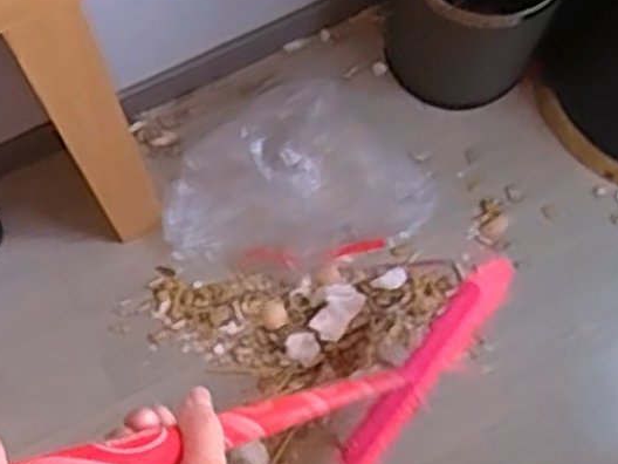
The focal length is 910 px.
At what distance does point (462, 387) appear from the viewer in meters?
1.228

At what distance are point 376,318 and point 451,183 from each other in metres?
0.225

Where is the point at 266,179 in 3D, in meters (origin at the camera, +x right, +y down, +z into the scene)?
(-0.061, -0.071, 1.290)

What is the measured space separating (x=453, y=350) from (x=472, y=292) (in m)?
0.080

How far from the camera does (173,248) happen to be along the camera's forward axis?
1.318 metres

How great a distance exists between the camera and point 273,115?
1.267 metres

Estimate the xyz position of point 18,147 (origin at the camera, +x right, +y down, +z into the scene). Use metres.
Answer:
(-0.426, -0.122, 1.329)

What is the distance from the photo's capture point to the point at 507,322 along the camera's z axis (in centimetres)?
125.8

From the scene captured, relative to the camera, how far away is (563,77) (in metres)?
1.310

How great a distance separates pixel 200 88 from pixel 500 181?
465 millimetres

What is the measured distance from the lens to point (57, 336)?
1295 millimetres

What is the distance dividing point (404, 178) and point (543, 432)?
0.388 meters

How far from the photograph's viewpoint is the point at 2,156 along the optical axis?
133.2 centimetres

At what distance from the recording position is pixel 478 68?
133.7 centimetres

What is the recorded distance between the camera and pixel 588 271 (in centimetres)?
126.3

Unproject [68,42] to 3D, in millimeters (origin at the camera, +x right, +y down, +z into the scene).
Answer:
(-220, -170, 840)
